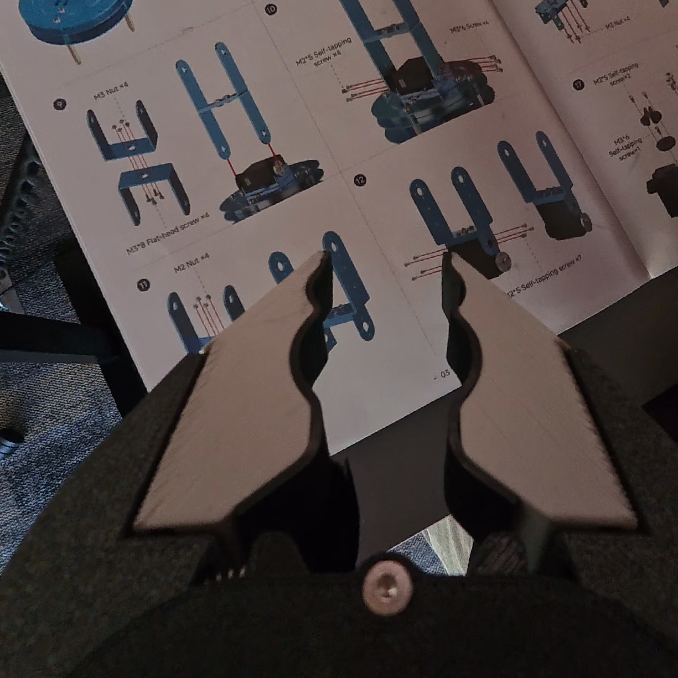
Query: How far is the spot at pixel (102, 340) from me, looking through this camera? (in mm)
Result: 1188 mm.
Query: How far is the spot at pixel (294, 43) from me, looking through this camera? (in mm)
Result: 185 mm.
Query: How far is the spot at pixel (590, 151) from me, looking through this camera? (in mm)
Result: 183 mm.
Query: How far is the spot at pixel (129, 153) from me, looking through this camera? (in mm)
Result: 190 mm.
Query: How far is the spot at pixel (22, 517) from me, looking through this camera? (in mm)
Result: 1261 mm.
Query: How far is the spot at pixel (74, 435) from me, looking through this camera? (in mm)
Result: 1267 mm.
